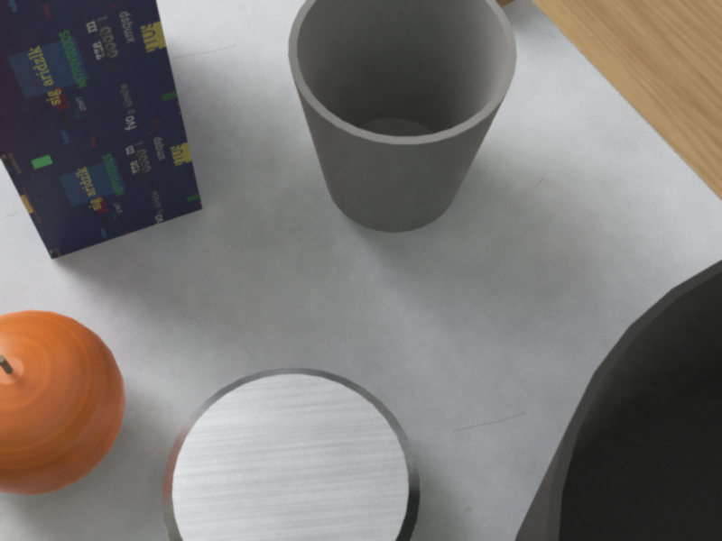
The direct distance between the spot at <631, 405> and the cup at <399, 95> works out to 0.155 m.
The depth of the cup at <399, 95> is 0.457 m.
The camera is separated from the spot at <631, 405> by 0.398 m.
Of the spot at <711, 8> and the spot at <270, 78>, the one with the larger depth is the spot at <711, 8>.
